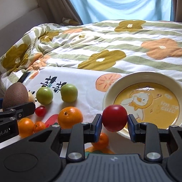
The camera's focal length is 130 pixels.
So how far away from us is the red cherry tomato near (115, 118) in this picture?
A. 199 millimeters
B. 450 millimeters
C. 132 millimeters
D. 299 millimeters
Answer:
C.
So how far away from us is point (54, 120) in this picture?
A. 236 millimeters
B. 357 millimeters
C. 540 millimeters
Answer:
B.
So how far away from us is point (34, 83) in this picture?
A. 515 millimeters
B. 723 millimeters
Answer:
A.
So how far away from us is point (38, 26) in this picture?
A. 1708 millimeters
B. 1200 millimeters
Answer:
B.
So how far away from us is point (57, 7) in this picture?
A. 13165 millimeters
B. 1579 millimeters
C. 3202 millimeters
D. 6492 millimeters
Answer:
B.
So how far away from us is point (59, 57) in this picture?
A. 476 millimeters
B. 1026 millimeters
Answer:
B.
